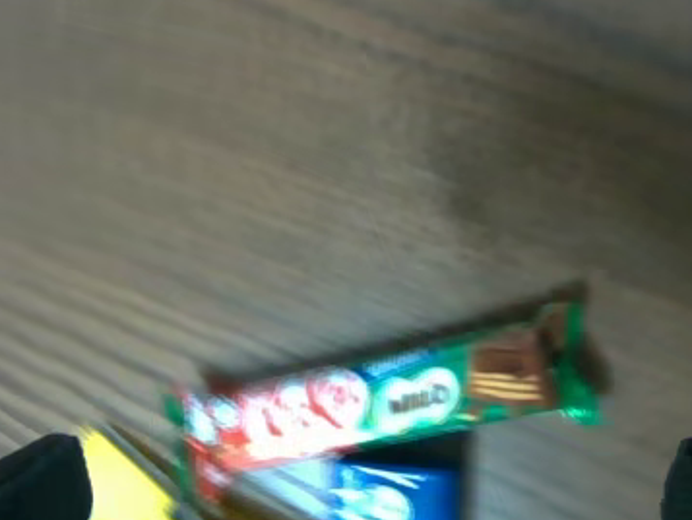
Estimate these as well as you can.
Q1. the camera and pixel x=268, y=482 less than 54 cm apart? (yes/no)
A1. yes

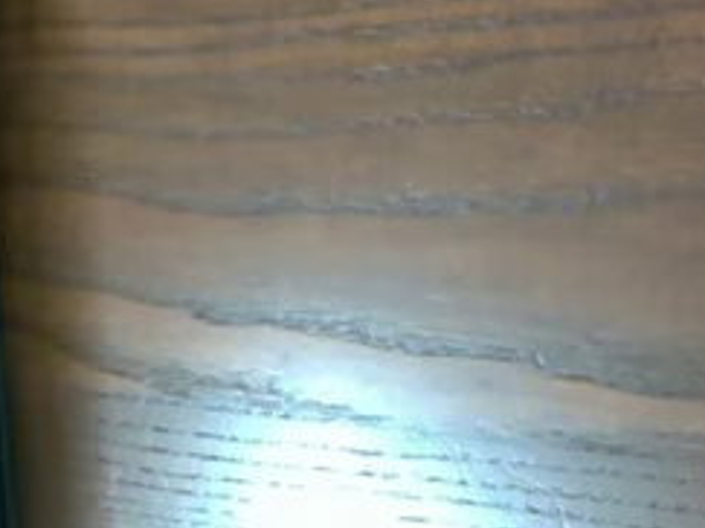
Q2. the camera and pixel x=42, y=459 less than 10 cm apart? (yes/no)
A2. no

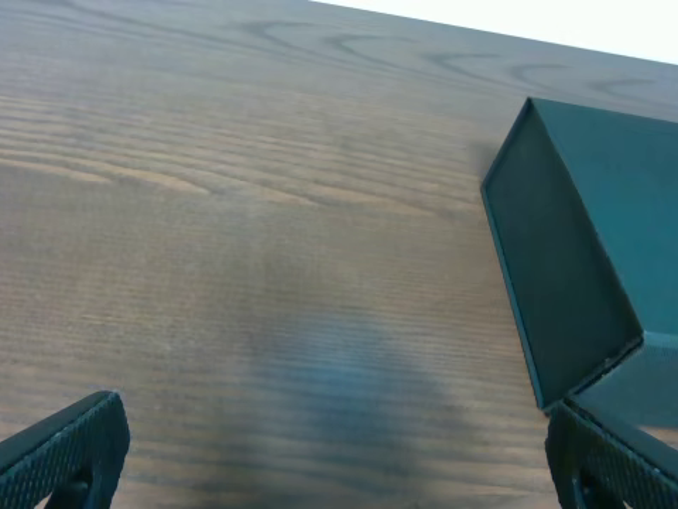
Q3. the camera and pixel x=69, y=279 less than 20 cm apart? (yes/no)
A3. no

